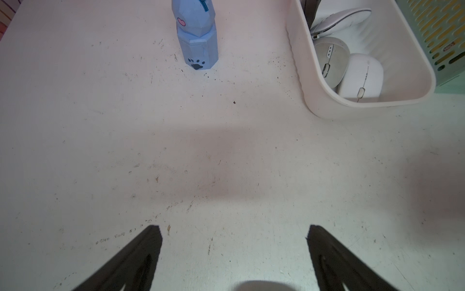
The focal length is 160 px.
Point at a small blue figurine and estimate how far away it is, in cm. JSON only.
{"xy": [194, 12], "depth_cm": 20.5}
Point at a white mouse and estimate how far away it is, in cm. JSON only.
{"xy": [360, 85], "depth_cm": 25.0}
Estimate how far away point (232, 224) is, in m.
0.212
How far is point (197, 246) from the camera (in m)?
0.203
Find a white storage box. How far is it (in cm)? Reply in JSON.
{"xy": [381, 37], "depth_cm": 27.5}
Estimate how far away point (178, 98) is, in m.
0.266
